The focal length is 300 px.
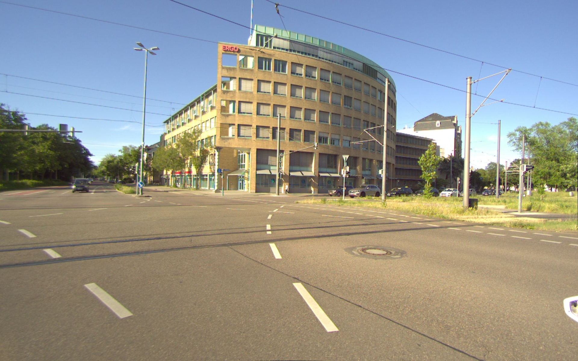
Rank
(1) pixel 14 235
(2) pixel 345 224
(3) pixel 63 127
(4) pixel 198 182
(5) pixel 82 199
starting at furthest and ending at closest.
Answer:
1. (4) pixel 198 182
2. (3) pixel 63 127
3. (5) pixel 82 199
4. (2) pixel 345 224
5. (1) pixel 14 235

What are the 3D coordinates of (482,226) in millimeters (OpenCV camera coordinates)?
(7176, 1575, 11126)

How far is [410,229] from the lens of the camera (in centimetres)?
989

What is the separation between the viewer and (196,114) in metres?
69.6

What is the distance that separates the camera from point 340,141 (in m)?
53.8

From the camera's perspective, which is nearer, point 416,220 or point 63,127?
point 416,220

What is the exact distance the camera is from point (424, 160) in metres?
30.0

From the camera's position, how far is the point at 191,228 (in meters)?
8.66

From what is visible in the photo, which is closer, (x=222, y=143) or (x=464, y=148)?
(x=464, y=148)

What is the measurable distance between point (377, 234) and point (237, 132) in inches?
1593

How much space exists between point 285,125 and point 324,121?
304 inches

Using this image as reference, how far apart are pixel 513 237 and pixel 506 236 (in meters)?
0.30

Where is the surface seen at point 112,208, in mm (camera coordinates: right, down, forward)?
(-8471, 1149, 14021)

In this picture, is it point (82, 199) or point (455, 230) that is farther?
point (82, 199)

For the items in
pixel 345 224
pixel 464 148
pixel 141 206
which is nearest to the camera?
pixel 345 224

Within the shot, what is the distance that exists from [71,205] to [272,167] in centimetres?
3448

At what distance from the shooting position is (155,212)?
41.5ft

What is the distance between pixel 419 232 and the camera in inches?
358

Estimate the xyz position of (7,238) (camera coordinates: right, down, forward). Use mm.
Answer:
(-6482, 1226, 6764)

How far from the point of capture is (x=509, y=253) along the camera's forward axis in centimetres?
647

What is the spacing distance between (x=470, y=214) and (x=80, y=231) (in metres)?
16.2

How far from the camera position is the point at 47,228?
787cm

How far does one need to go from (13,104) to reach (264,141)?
34.5 metres
